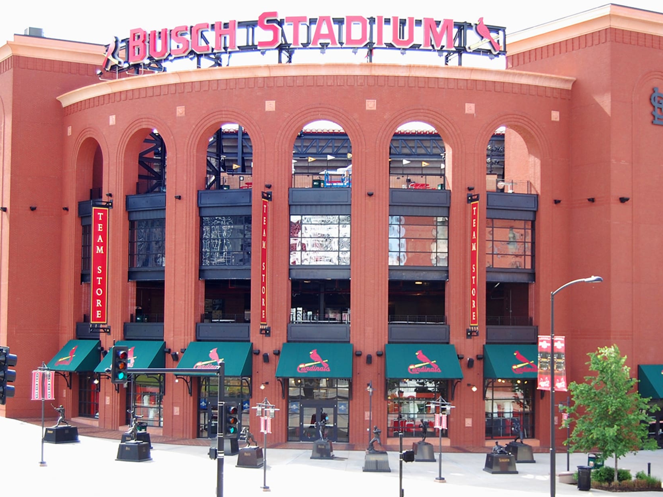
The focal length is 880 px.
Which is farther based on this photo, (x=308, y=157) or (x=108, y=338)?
(x=308, y=157)

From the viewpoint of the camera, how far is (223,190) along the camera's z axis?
4936cm

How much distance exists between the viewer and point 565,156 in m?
50.1

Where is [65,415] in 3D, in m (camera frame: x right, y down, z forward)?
(-16.49, 10.35, 54.68)

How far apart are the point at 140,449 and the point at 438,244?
19328 mm

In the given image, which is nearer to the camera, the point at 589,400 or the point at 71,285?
the point at 589,400

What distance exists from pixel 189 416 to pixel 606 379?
22875mm

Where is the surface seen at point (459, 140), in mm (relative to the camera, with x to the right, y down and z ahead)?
(7105, -5996, 48609)

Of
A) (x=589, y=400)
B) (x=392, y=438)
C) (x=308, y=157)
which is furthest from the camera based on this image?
(x=308, y=157)

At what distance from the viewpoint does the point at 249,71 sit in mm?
48939

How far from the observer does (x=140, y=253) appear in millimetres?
52830

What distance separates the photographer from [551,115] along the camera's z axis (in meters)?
49.9

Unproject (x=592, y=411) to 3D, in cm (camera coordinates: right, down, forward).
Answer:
(1146, 717, 3852)

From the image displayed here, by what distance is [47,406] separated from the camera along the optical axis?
2213 inches

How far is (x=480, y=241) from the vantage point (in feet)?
157

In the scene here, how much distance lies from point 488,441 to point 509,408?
2.37 m

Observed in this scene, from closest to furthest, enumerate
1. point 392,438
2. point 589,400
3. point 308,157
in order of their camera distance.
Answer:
point 589,400 < point 392,438 < point 308,157

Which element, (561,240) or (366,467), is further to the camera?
(561,240)

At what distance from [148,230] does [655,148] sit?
2961 centimetres

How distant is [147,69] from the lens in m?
62.7

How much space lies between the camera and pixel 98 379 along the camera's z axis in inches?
2113

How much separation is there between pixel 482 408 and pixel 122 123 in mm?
26761

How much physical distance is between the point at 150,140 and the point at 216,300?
42.0ft
